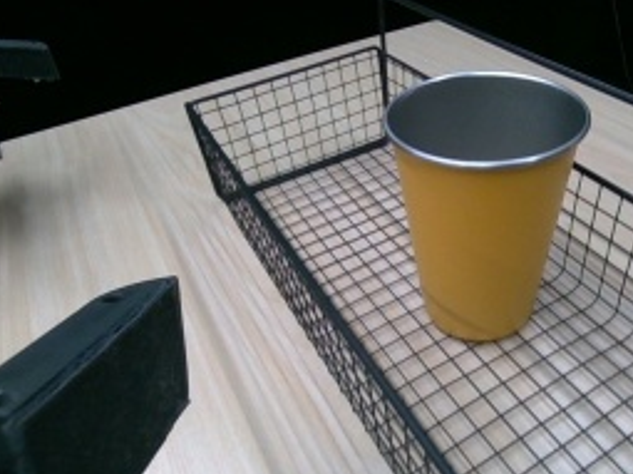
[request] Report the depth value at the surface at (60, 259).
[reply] 388 mm
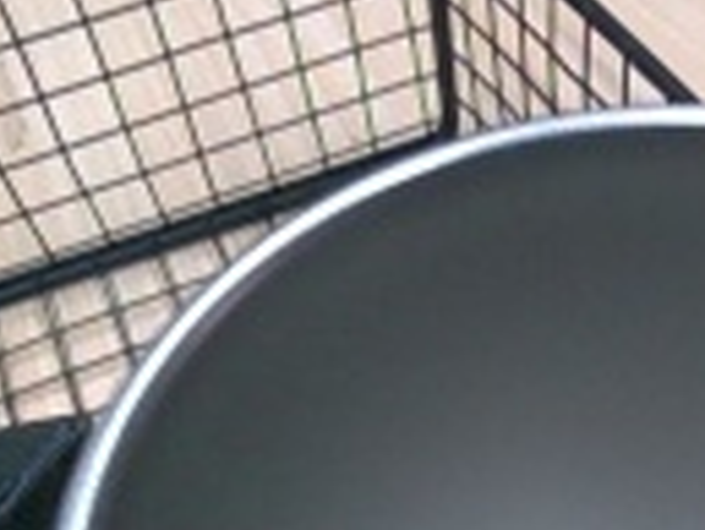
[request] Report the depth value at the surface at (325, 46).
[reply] 339 mm
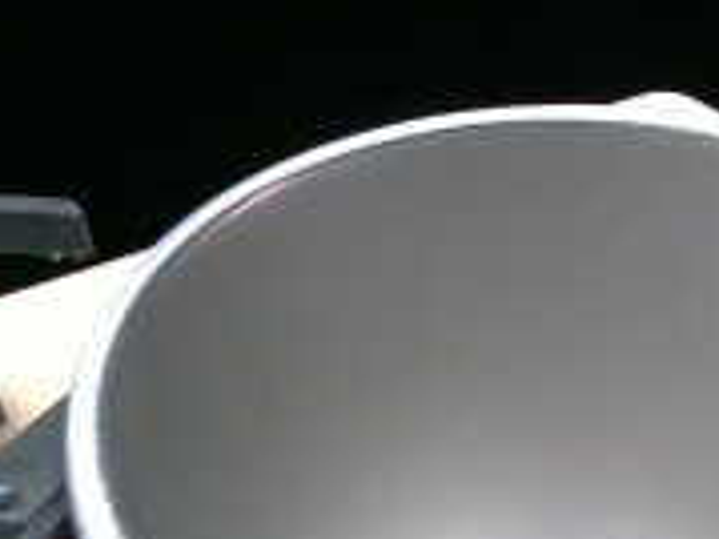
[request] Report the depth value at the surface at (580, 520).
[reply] 117 mm
